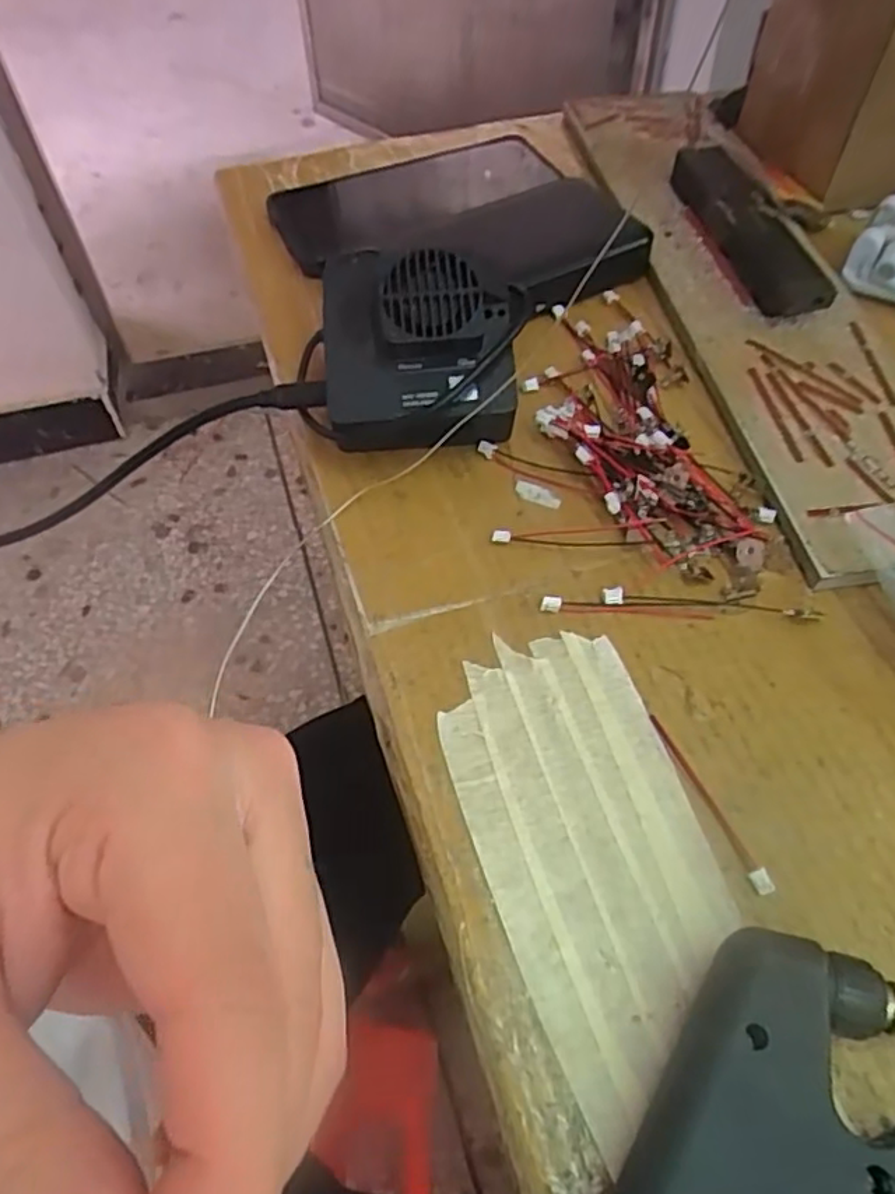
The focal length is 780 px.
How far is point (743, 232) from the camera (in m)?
0.396
